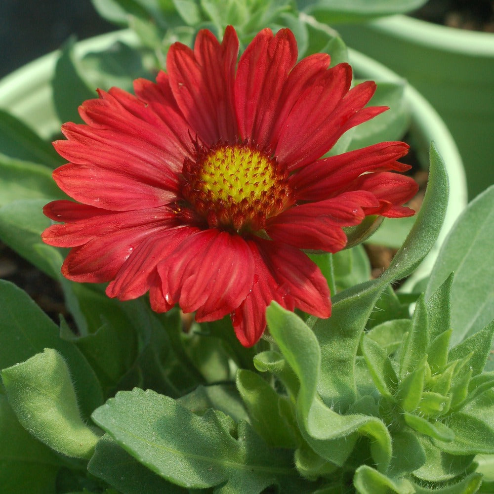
How much length does the flower petal at 101,237 have in cm?
2.7 centimeters, roughly.
What distance is the flower petal at 101,237 from the camera at in cm?
20.6 centimeters.
